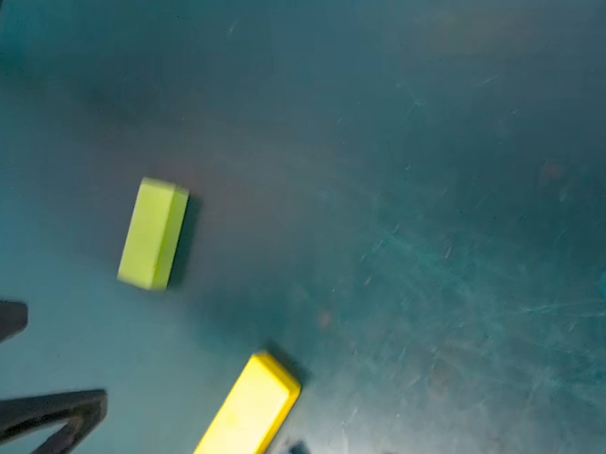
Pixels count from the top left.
Can you tell whether the lime-green block is broader than 1 cm?
A) Yes
B) No
A) Yes
How long is the lime-green block from one end to the other?
A) 2.4 cm
B) 6.4 cm
C) 10.4 cm
D) 3.9 cm
B) 6.4 cm
The lime-green block is how far from the camera?
A) 15.7 cm
B) 29.6 cm
C) 8.3 cm
D) 56.0 cm
B) 29.6 cm
